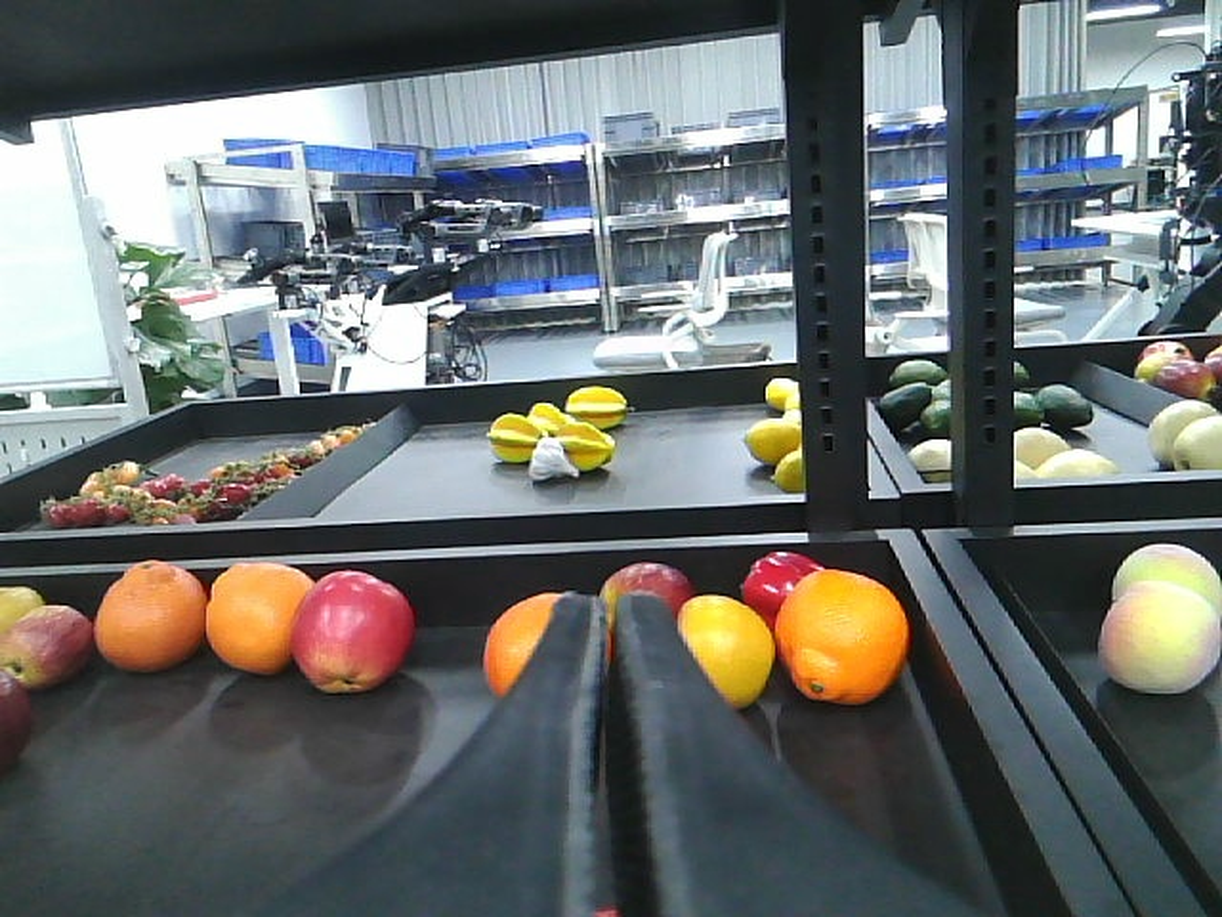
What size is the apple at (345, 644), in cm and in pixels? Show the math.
Physical span ≈ 9.4 cm
Endpoints: (322, 691), (378, 580)
Apparent span = √((378 - 322)² + (691 - 580)²) = 124 px
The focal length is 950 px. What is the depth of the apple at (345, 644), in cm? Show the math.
Distance from the camera = focal length · physical span / apparent span = 950 · 9.4 / 124 = 72.0 cm
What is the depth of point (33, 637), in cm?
80.2
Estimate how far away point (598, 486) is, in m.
1.229
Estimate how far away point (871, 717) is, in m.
0.661
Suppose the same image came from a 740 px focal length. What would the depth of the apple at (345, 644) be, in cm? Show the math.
Distance from the camera = focal length · physical span / apparent span = 740 · 9.4 / 124 = 56.1 cm
